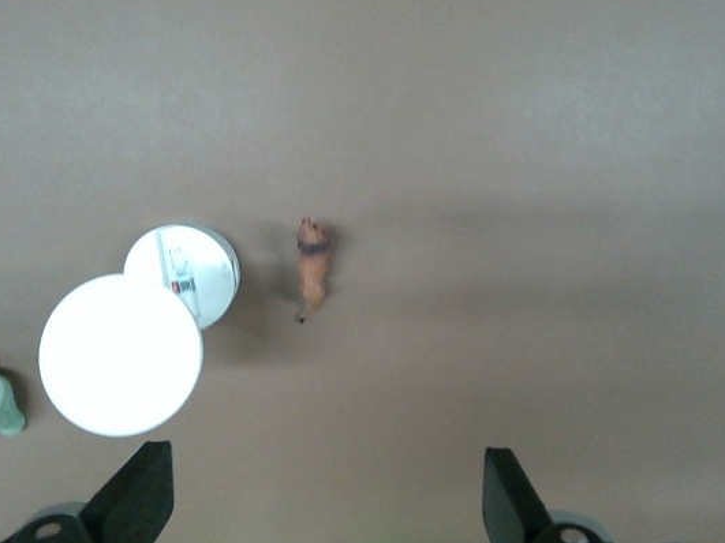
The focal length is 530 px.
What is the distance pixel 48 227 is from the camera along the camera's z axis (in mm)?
579

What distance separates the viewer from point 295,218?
0.60 metres

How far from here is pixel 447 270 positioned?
0.62 metres

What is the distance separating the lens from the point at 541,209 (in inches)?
24.10

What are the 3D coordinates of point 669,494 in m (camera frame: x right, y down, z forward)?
(0.420, 0.305, 0.714)

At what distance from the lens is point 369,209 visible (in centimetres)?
59.9

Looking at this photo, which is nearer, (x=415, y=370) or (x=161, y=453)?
(x=161, y=453)

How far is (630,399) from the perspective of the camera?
67.6 cm

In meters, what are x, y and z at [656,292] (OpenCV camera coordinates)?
(0.360, 0.026, 0.645)

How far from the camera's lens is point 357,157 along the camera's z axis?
0.58 metres

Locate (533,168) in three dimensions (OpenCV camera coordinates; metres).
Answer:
(0.194, -0.117, 0.601)

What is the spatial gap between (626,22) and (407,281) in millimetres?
369

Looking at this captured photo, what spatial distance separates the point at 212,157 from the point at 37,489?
469 millimetres

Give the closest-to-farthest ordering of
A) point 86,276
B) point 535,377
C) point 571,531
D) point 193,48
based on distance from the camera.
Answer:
1. point 571,531
2. point 193,48
3. point 86,276
4. point 535,377

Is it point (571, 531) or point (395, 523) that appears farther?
point (395, 523)

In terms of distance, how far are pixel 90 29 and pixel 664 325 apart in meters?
0.73

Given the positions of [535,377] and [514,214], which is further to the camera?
[535,377]

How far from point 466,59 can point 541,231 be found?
0.21 meters

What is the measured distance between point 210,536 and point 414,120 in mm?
579

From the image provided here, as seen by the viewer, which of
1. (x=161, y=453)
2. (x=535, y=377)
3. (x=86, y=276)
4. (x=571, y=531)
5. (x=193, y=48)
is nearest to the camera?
(x=571, y=531)

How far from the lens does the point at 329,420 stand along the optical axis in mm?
655

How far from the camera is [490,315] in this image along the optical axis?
637 millimetres

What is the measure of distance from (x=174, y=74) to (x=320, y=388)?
0.39m
